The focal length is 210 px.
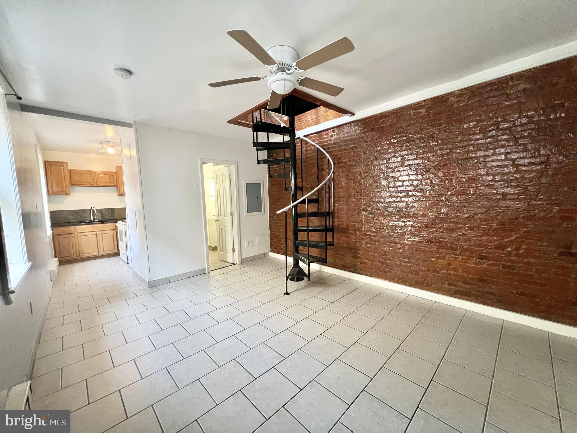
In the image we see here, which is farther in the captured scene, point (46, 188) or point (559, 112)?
point (46, 188)

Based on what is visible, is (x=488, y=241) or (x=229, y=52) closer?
(x=229, y=52)

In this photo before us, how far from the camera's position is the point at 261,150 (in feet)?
11.3

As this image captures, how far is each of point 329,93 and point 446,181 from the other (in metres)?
1.86

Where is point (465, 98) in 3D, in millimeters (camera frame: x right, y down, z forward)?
(2079, -1392, 2527)

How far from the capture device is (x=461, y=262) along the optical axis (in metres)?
2.66

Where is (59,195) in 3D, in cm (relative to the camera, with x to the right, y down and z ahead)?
(-579, -53, 543)

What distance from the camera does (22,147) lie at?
2570 mm

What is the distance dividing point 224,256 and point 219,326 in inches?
114

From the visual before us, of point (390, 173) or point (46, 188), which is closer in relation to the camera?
point (390, 173)

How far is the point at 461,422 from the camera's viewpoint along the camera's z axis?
1.35m

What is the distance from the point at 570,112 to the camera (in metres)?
2.01

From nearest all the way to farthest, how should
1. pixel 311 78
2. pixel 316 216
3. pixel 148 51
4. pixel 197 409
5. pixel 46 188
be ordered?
pixel 197 409
pixel 148 51
pixel 311 78
pixel 316 216
pixel 46 188

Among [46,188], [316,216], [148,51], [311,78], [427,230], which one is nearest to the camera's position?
[148,51]

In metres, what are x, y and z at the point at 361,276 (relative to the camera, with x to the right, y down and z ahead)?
(1.24, 1.01, 3.62)

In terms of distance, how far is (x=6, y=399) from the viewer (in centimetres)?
129

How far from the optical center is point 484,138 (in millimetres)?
2424

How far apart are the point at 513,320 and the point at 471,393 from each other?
4.65 ft

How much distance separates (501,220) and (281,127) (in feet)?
9.80

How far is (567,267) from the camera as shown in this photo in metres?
2.08

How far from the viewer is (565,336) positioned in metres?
2.10

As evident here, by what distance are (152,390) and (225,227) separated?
11.9ft

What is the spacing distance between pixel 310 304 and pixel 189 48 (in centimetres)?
307
